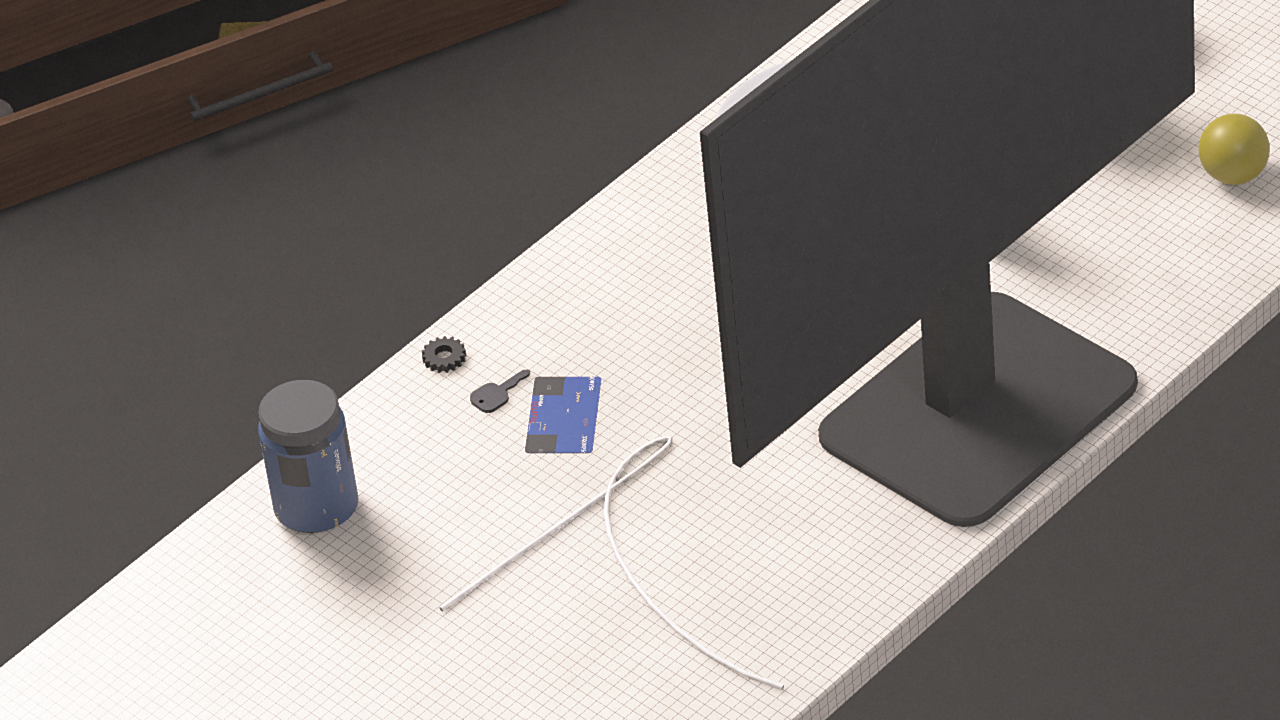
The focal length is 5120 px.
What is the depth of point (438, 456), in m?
4.05
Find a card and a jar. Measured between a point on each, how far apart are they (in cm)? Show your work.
Card: pixel (563, 414), depth: about 406.8 cm
Jar: pixel (307, 456), depth: about 393.1 cm
Gap across the image: about 19.7 cm
Depth gap = 406.8 - 393.1 = 13.7 cm
Straight-line distance = sqrt(gap across the image^2 + depth gap^2) = sqrt(19.7^2 + 13.7^2) = 24.0 cm
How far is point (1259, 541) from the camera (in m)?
5.14
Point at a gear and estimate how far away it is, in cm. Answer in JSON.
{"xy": [442, 347], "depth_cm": 413.0}
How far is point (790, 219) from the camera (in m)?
3.70
